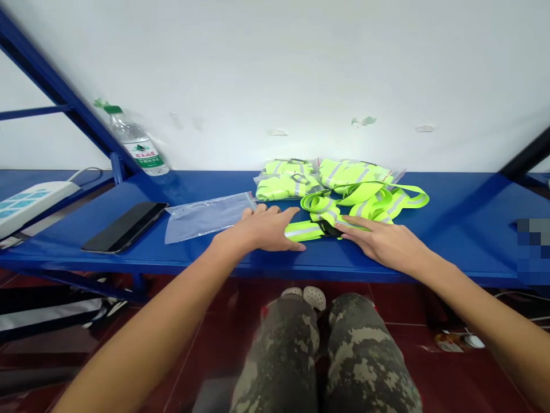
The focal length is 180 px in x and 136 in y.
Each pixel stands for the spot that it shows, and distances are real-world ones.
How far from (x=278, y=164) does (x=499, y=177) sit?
67.1 centimetres

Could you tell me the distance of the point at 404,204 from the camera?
14.10 inches

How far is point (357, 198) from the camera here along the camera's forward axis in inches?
14.01

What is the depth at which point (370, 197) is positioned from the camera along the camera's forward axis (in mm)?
342

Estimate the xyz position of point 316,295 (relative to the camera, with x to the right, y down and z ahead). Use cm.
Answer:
(20.6, 57.5, 86.0)

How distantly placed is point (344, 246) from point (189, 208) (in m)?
0.34

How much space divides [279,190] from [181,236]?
22.5 centimetres

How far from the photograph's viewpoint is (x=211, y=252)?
0.21 m

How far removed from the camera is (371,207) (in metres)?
0.33

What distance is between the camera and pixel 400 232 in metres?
0.25

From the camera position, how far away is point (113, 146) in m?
0.55

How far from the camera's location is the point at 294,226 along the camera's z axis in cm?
33.7

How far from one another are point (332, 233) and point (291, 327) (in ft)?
0.97

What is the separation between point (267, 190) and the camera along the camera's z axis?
1.318 feet

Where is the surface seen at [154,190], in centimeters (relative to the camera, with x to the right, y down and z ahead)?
(-41.3, -7.3, 66.0)

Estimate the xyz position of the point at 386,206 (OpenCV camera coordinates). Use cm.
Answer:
(22.8, -0.1, 34.9)
